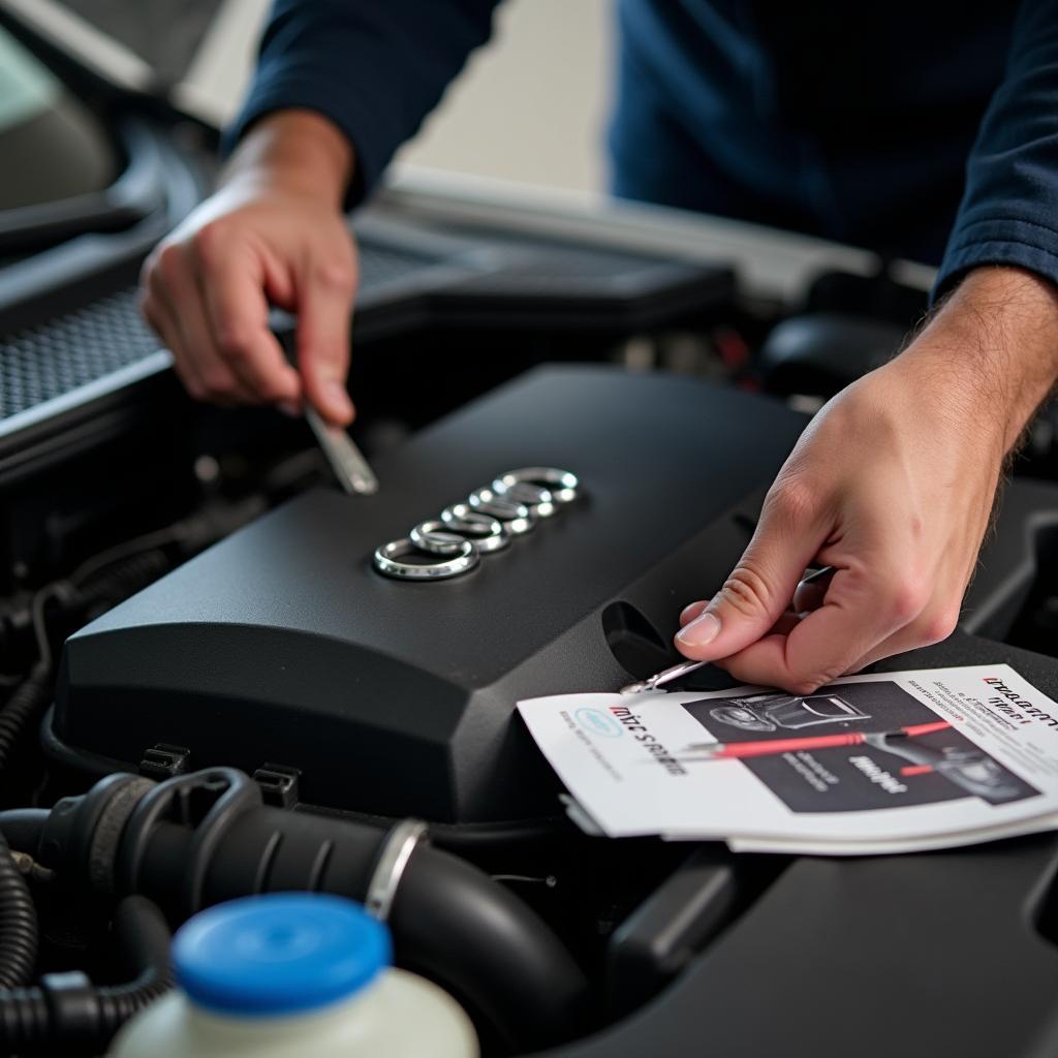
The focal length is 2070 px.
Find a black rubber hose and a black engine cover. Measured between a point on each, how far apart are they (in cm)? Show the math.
Black rubber hose: at (487, 951), depth ~ 75.1 cm
Black engine cover: at (437, 643), depth ~ 85.5 cm
Gap across the image ~ 10.8 cm
Depth gap = 85.5 - 75.1 = 10.4 cm
Total distance = sqrt(gap across the image**2 + depth gap**2) = sqrt(10.8**2 + 10.4**2) = 15.0 cm
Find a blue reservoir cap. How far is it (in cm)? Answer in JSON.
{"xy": [278, 955], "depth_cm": 64.1}
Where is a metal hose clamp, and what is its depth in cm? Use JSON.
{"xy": [393, 866], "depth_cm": 75.7}
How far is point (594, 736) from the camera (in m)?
0.84
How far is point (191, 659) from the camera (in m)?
0.87
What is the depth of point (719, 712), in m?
0.88
